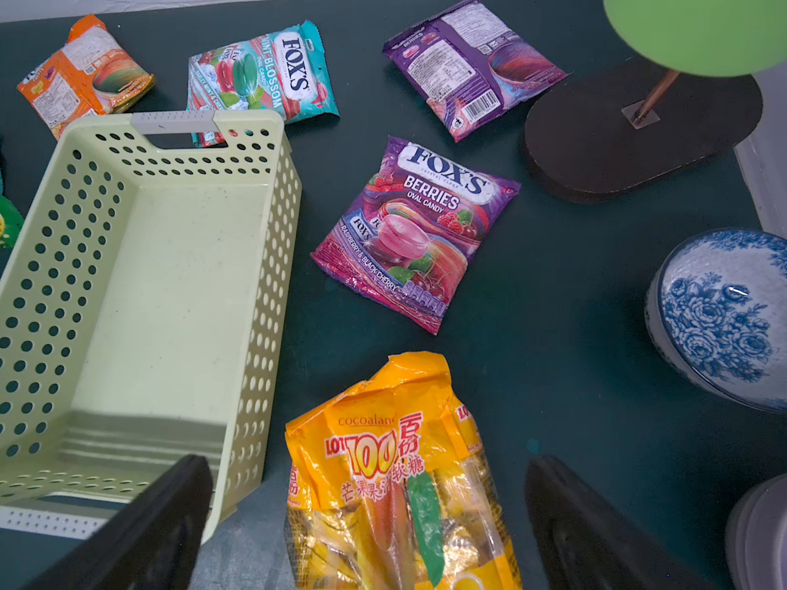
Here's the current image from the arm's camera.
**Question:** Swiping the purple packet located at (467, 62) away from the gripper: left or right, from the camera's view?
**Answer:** right

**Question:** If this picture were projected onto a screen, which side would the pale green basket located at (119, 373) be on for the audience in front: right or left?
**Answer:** left

